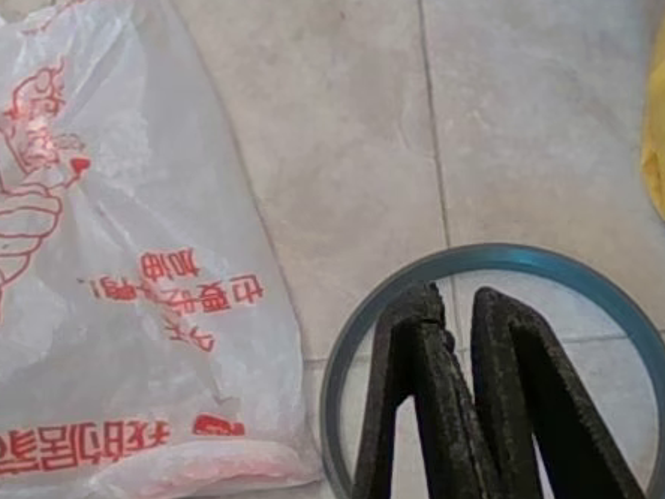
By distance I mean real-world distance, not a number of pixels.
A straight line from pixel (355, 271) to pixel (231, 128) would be 150 mm long.
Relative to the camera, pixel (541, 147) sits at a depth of 766 mm.
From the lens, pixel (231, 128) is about 765 mm away.
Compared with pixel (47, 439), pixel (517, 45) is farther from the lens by 195 mm.
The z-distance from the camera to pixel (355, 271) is 729 mm.
